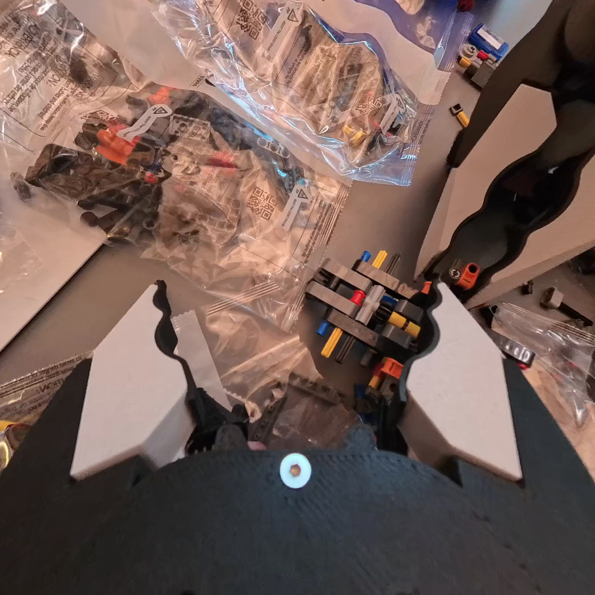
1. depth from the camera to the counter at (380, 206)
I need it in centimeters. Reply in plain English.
The counter at (380, 206) sits about 18.4 centimetres away.
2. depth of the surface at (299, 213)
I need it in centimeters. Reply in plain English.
The surface at (299, 213) sits about 16.5 centimetres away.
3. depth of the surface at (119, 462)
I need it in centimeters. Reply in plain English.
The surface at (119, 462) sits about 5.4 centimetres away.
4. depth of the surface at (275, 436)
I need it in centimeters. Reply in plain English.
The surface at (275, 436) sits about 13.8 centimetres away.
